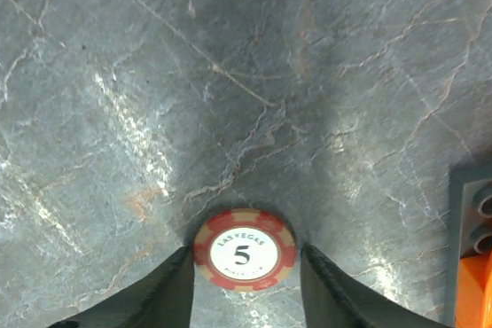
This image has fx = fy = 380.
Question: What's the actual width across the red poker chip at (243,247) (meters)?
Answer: 0.039 meters

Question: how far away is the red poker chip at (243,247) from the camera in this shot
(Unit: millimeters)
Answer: 144 millimeters

